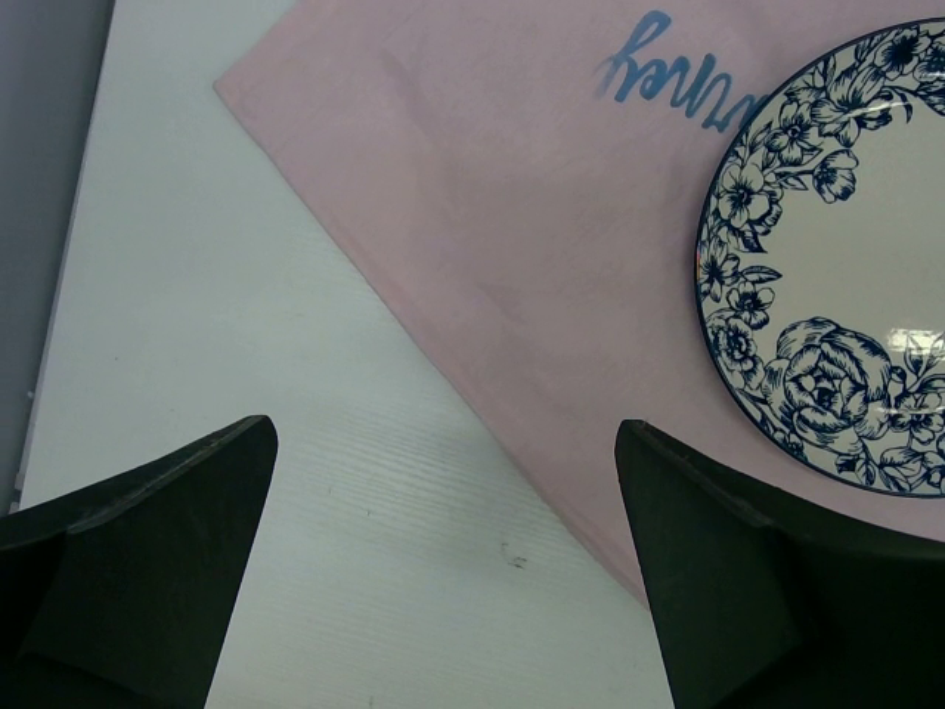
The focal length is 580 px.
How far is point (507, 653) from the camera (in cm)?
31.1
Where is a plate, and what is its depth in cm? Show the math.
Location: (842, 281)
Opposite edges: (819, 58), (819, 470)
Apparent span = 470 - 58 = 412 px
Real span ≈ 19.0 cm
Depth = focal length · real span / apparent span = 580 · 19.0 / 412 = 26.7 cm
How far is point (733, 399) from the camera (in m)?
0.273
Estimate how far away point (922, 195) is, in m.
0.273
